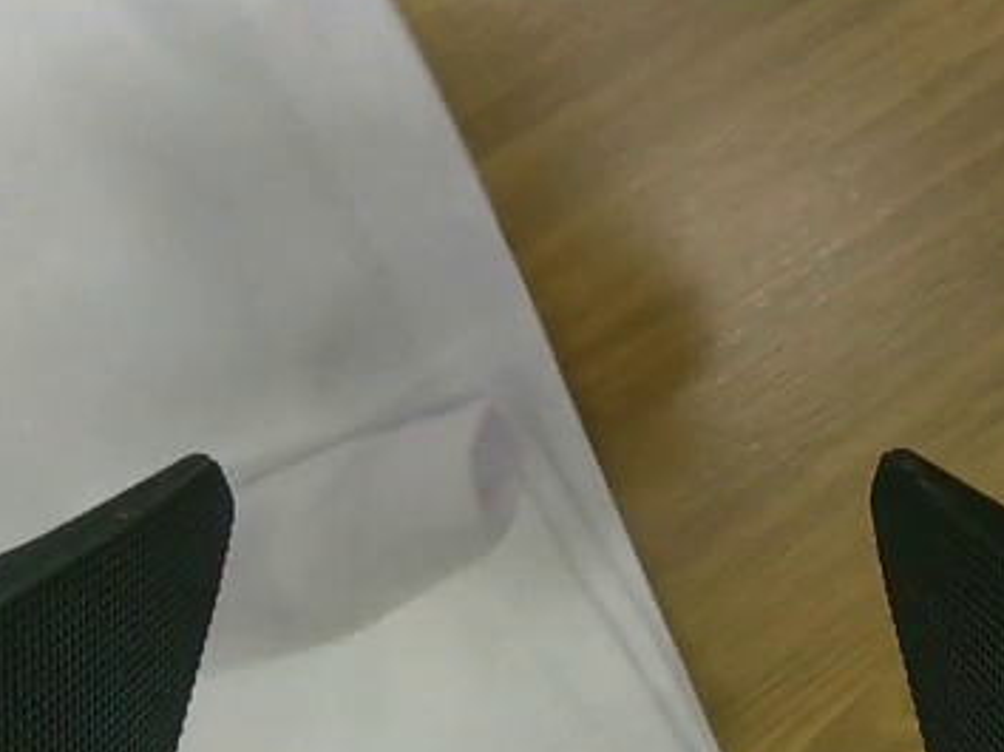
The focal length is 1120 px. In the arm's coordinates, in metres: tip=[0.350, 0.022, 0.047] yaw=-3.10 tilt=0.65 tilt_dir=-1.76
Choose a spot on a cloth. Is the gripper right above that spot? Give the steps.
Cloth: at (75, 180)
Where the gripper would land: (515, 402)
Error right in the image ≈ -0.063 m
Error up in the image ≈ 0.039 m
Image right, in the arm's axes = (cos(yaw), sin(yaw)) = (cos(-3.10), sin(-3.10)) = (-0.999, -0.042)
Image up, in the arm's axes = (-sin(yaw), cos(yaw)) = (0.042, -0.999)
Move = error right * image right + error up * image up = -0.063 * (-0.999, -0.042) + 0.039 * (0.042, -0.999) = (0.065, -0.036) m
Target = tip + move = (0.350, 0.022) + (0.065, -0.036) = (0.415, -0.014) m
Distance to move = sqrt(0.065^2 + (-0.036)^2) = 0.074 m
Lined up (within 0.02 m)? 0.074 >= 0.02, so no
